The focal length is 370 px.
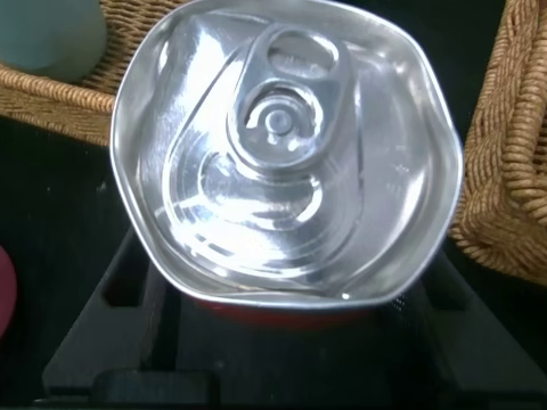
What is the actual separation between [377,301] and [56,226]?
7.99 inches

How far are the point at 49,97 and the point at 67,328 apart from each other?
123 mm

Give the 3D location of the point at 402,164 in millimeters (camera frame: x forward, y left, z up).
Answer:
(93, -31, 10)

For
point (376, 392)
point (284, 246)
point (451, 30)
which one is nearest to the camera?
point (284, 246)

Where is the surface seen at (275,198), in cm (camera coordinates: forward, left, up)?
(8.9, 0.0, 0.1)

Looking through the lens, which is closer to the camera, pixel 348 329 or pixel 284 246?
pixel 284 246

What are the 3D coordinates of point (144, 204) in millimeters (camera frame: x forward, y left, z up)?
(88, 32, 0)

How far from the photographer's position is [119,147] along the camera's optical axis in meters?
0.090

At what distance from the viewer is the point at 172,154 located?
0.092m

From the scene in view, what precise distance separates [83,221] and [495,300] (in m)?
0.221

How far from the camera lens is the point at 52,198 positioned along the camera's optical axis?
21.9 cm

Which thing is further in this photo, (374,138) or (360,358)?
(360,358)

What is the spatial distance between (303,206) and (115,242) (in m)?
0.154

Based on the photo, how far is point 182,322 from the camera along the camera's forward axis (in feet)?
0.624

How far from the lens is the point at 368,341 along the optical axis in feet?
0.583

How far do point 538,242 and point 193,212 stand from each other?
13.4 cm

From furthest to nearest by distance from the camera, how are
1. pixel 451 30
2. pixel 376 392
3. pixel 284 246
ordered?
pixel 451 30 > pixel 376 392 > pixel 284 246

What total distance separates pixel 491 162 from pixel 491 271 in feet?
0.178

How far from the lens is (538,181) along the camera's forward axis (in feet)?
0.407

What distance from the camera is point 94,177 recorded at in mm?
220

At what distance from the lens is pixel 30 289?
8.04 inches

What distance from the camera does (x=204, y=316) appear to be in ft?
0.623

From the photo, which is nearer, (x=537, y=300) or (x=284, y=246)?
(x=284, y=246)
